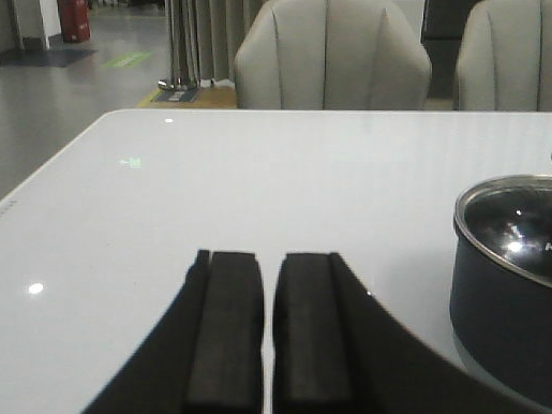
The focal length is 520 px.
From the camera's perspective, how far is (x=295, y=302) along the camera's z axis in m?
0.10

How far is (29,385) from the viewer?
1.170 ft

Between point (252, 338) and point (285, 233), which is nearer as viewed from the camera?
point (252, 338)

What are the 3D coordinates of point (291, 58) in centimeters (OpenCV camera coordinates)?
(3.9, -38.6, 134.3)

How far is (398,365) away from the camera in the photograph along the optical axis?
0.08m

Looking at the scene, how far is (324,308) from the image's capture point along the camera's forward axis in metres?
0.10

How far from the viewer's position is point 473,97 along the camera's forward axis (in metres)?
1.25

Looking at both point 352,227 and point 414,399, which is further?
point 352,227

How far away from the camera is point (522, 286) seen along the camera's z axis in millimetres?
316

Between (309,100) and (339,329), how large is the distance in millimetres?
1331

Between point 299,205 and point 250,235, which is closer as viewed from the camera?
point 250,235

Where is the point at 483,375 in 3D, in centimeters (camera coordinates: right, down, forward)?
(13.9, 11.3, 36.8)

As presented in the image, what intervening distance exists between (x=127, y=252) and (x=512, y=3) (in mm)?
1211

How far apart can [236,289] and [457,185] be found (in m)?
0.59

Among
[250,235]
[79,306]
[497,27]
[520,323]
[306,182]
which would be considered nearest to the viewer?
[520,323]

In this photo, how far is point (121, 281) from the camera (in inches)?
18.05

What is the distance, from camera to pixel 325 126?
2.763ft

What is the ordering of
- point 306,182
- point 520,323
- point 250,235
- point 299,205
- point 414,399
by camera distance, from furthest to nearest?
point 306,182 → point 299,205 → point 250,235 → point 520,323 → point 414,399

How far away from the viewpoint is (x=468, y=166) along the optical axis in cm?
69.1

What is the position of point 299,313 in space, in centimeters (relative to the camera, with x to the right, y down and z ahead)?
(0.4, 1.9, 9.5)

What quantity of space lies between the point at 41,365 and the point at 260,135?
19.61 inches

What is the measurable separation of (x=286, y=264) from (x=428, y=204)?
0.51 meters

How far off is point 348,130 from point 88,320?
525 millimetres
